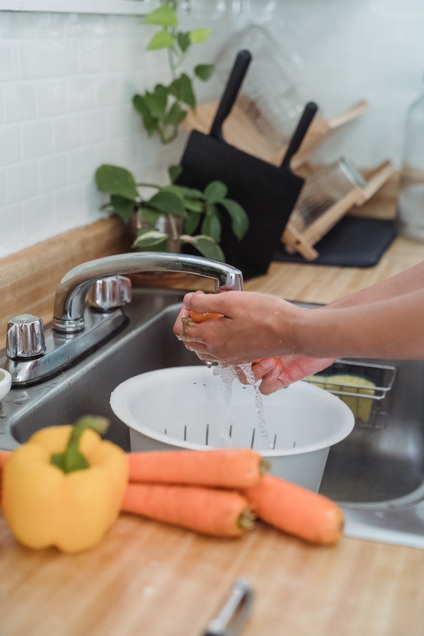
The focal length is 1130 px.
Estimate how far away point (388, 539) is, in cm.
95.5
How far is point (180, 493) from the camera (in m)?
0.961
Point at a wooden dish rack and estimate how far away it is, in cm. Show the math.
Pixel: (299, 163)
Endpoints: (212, 102), (360, 205)
Span in the image = sqrt((360 - 212)^2 + (205 - 102)^2) = 180 px
True span: about 29.1 cm
Distance = focal length * true span / span in the image = 1130 * 29.1 / 180 = 182.7 cm
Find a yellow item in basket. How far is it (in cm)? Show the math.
Pixel: (349, 388)
Endpoints: (310, 375), (372, 404)
Span in the image = sqrt((372 - 310)^2 + (404 - 375)^2) = 68 px
True span: about 8.4 cm
Distance = focal length * true span / span in the image = 1130 * 8.4 / 68 = 139.6 cm
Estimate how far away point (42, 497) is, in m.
0.903
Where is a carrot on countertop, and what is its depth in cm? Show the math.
Pixel: (198, 467)
Endpoints: (128, 466), (268, 467)
Span in the image = sqrt((268 - 128)^2 + (467 - 466)^2) = 140 px
True span: about 11.9 cm
Distance = focal length * true span / span in the image = 1130 * 11.9 / 140 = 96.0 cm
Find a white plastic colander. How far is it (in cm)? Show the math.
Pixel: (232, 419)
Endpoints: (111, 398), (345, 436)
Span in the image = sqrt((345 - 111)^2 + (436 - 398)^2) = 237 px
True span: about 25.8 cm
Distance = focal length * true span / span in the image = 1130 * 25.8 / 237 = 123.0 cm
